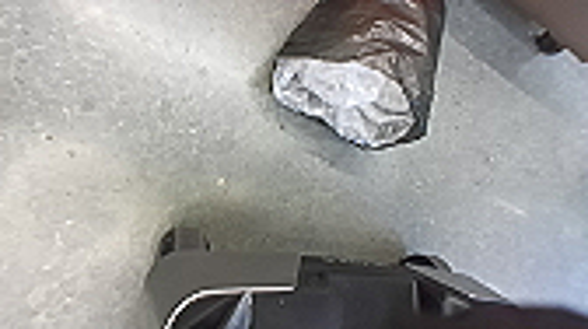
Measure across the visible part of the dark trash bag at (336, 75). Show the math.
True span ≈ 28.4 cm
Opposite edges: (274, 75), (432, 75)
Apparent span = 432 − 274 = 158 px
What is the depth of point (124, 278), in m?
0.58
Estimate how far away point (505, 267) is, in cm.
103.9
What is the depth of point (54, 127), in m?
0.54
